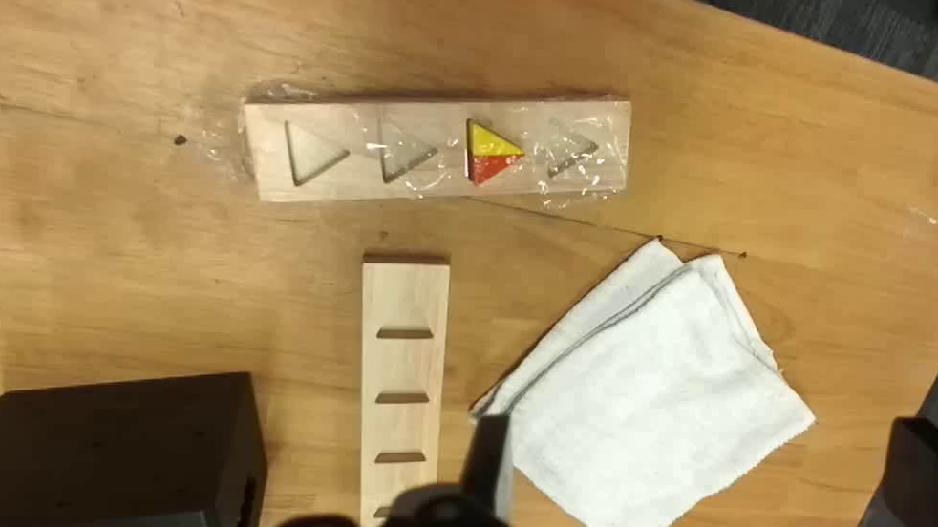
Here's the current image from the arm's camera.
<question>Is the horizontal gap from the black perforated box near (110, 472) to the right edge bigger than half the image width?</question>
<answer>yes</answer>
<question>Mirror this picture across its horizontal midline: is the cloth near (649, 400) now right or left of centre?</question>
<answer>right</answer>
